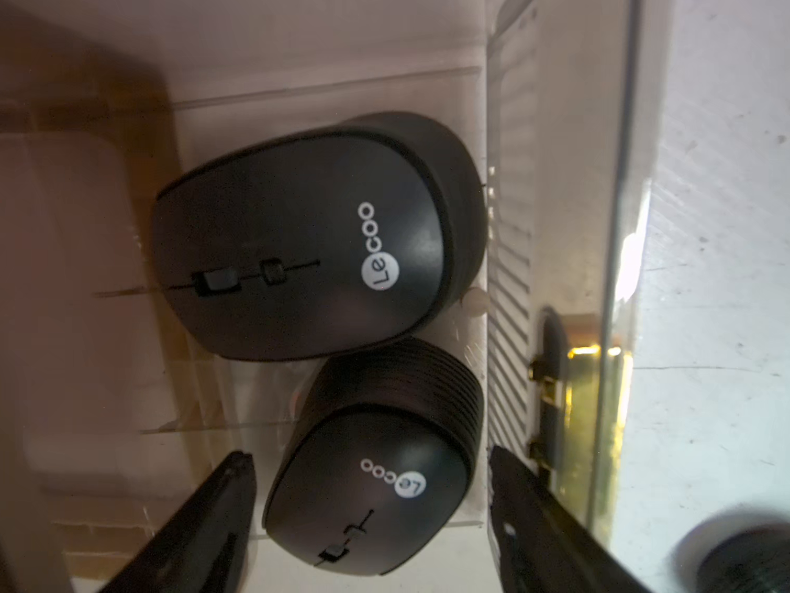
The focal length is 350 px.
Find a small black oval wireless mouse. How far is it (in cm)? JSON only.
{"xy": [319, 238], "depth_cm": 8.8}
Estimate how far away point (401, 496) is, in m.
0.106
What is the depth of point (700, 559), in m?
0.158
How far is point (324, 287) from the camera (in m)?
0.092
